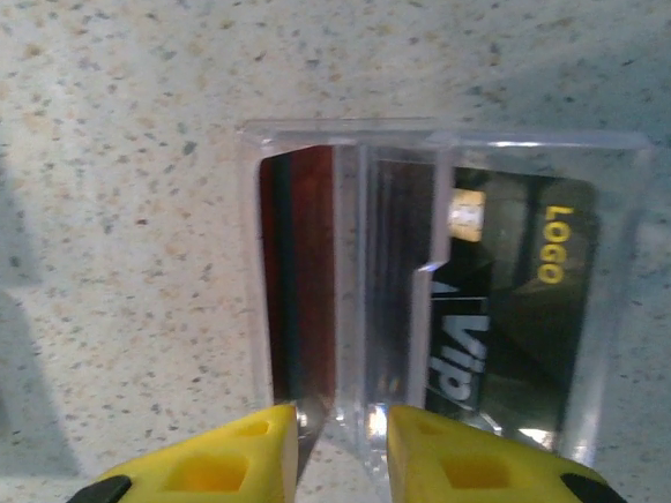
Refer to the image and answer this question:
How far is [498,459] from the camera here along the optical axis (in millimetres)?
69

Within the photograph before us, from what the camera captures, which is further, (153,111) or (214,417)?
(214,417)

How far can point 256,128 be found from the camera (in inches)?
5.33

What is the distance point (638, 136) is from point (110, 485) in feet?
0.504

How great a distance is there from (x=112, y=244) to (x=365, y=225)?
87mm

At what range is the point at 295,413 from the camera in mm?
85

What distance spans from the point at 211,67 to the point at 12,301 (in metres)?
0.108

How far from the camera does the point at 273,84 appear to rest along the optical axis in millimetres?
132

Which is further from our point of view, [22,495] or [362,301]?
[22,495]

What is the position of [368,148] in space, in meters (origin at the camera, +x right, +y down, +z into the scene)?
(0.008, -0.026, 0.113)

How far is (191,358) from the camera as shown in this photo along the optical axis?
0.159 m

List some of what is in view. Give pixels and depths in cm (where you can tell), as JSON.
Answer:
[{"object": "box", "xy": [449, 139]}, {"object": "cards", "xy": [519, 325], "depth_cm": 9.3}]

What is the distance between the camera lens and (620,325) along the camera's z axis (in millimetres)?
149

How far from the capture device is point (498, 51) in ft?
0.416

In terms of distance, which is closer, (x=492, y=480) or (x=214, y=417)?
(x=492, y=480)

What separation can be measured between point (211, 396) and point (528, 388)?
11.3 cm

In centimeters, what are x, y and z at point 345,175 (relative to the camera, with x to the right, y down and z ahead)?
(0.3, -2.0, 11.8)

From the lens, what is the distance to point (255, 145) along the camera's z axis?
0.448ft
